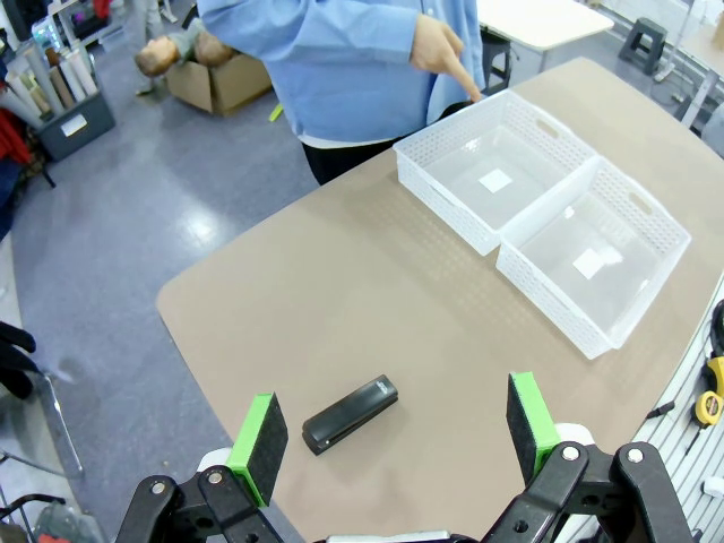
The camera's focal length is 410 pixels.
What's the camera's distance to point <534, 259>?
58cm.
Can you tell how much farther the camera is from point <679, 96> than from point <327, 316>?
171cm.
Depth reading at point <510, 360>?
51cm.
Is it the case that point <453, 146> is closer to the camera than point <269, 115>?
Yep.
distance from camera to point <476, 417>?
47cm.
